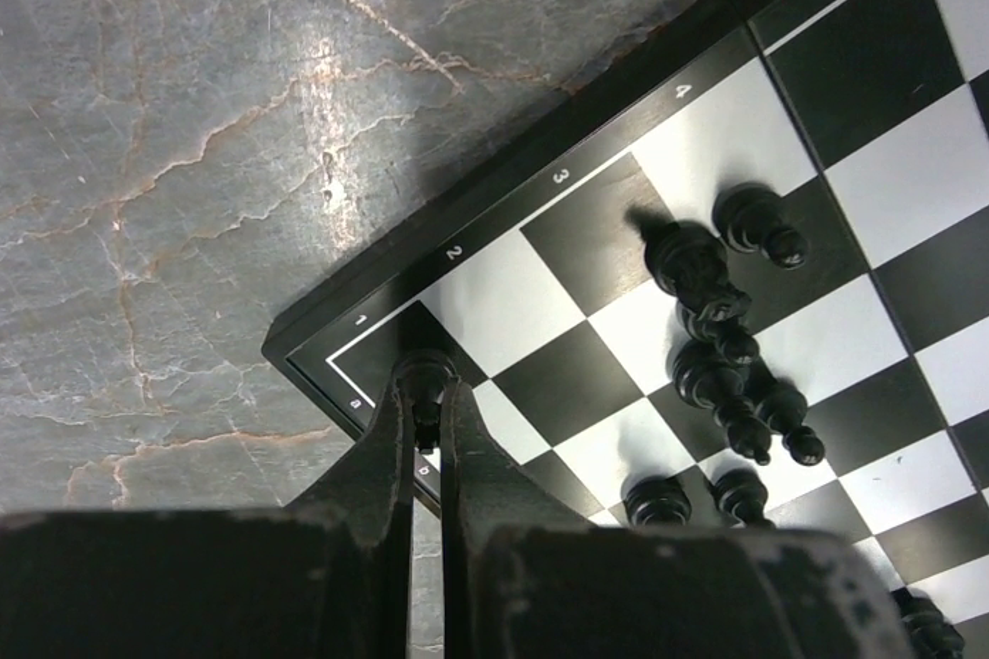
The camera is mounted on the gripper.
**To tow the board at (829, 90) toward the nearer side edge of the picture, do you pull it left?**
No

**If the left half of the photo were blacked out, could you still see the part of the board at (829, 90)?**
Yes

